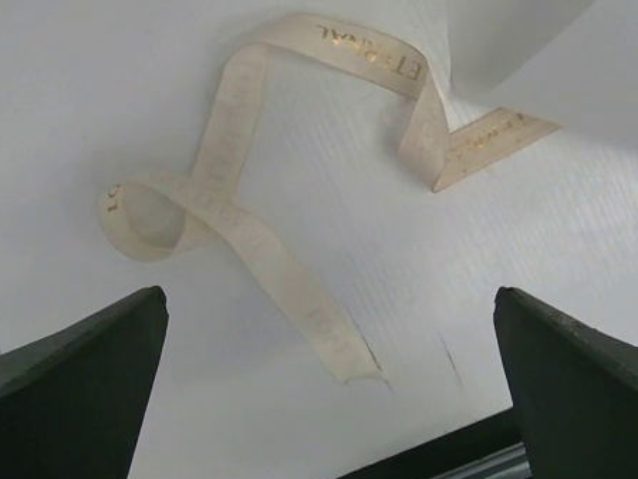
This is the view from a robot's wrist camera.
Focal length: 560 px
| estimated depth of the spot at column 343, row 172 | 12.1 inches |
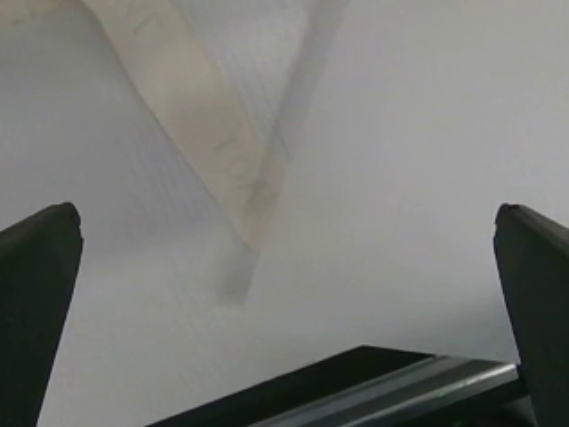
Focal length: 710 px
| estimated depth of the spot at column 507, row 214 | 5.6 inches |
